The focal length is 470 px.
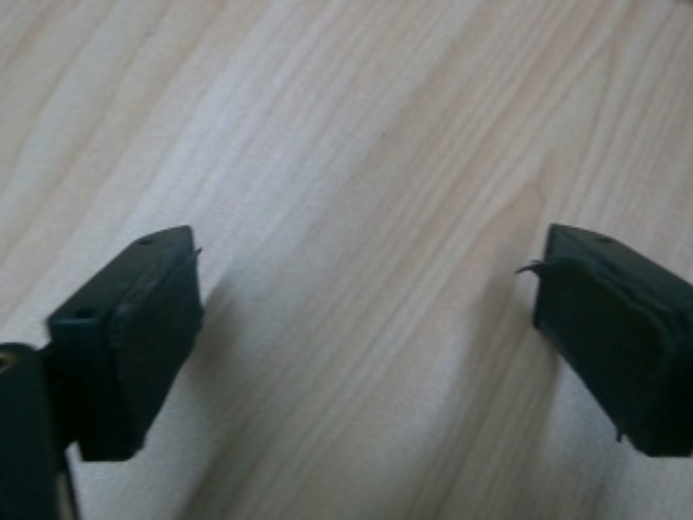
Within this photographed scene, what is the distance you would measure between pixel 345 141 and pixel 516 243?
0.162 feet

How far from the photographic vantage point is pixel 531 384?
10.2 centimetres

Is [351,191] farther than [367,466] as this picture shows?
Yes

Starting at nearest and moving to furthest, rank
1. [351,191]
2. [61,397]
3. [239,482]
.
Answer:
[61,397], [239,482], [351,191]

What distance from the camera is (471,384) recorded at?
0.10 m

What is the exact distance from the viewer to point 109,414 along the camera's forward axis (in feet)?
0.21

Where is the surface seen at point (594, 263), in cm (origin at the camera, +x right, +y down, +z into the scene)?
(4.2, 0.1, 8.0)

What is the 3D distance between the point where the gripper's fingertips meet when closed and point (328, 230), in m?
0.01

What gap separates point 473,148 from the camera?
12.1 cm

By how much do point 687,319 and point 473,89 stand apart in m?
0.09

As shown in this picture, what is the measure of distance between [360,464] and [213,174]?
0.08 metres

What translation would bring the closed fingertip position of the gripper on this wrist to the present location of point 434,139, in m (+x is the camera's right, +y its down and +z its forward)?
(0.015, -0.033, 0.010)

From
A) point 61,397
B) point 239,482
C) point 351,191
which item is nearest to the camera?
point 61,397

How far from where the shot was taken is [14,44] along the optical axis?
0.13 meters

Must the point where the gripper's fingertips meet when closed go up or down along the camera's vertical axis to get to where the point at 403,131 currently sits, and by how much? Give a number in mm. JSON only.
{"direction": "up", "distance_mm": 35}

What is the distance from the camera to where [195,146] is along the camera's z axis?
119 mm

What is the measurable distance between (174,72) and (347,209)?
6.3 centimetres

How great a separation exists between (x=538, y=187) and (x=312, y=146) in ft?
0.19

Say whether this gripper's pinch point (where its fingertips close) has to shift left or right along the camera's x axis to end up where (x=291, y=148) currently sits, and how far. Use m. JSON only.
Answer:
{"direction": "left", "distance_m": 0.021}

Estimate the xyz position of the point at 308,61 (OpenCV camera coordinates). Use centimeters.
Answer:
(-1.1, -5.5, 12.9)

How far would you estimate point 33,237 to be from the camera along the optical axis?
4.33 inches

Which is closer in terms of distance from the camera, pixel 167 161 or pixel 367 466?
pixel 367 466

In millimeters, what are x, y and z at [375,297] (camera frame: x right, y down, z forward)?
(7, 9, 107)

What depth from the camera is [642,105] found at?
0.420 ft

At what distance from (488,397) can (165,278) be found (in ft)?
0.23

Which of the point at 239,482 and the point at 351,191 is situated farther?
the point at 351,191

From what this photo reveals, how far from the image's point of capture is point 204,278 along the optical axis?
0.354ft
